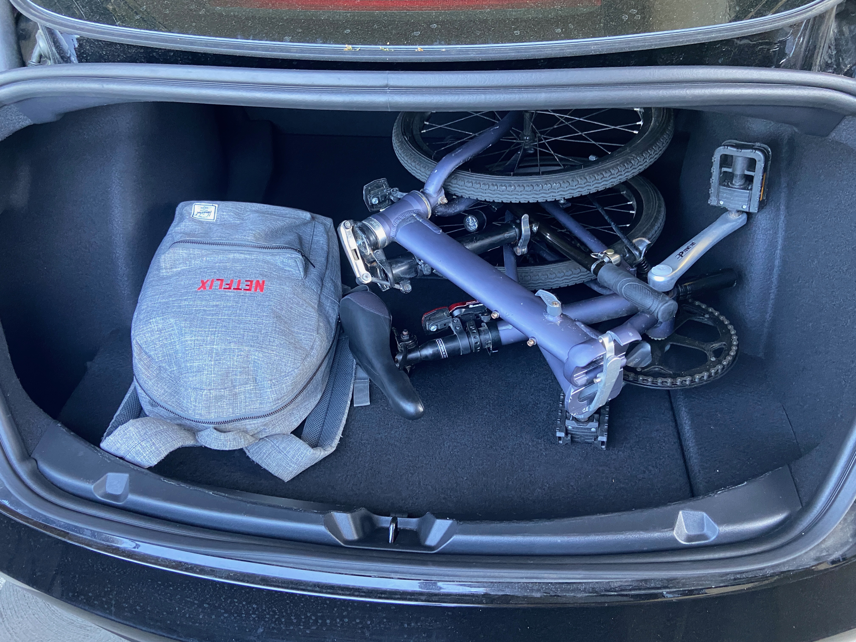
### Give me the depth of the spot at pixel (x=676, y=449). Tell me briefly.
Its depth is about 129.2 centimetres.

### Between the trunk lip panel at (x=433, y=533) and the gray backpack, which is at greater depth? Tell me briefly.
The gray backpack is farther.

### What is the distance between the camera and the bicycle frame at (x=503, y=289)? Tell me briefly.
That's 126.1 centimetres.

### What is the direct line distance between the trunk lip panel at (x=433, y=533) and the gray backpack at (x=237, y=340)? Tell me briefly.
45.1 centimetres or so.

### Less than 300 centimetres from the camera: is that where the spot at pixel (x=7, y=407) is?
yes

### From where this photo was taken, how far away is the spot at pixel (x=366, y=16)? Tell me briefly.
Somewhere near 115.0 centimetres.

